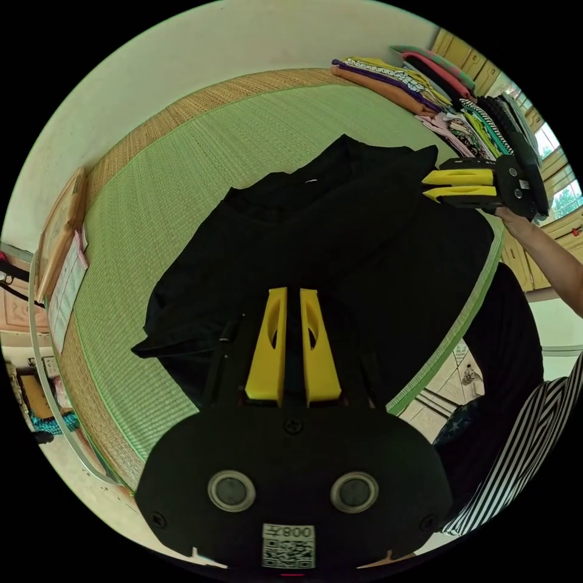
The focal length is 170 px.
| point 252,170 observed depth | 0.395 m |
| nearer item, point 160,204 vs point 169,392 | point 169,392 |
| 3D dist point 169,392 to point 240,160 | 0.655 m |
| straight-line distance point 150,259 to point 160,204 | 0.174 m |
